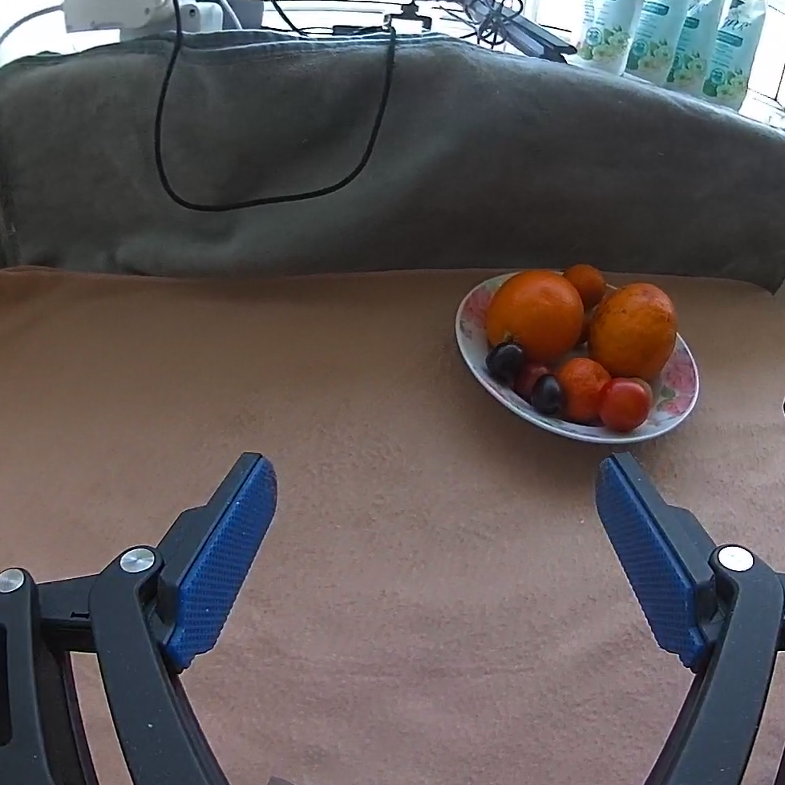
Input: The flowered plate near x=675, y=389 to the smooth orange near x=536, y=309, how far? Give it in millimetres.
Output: 117 mm
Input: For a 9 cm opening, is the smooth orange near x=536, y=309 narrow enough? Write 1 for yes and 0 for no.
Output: 1
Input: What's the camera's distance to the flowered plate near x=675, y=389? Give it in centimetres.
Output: 31.4 cm
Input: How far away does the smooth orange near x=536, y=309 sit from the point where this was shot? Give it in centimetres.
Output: 30.7 cm
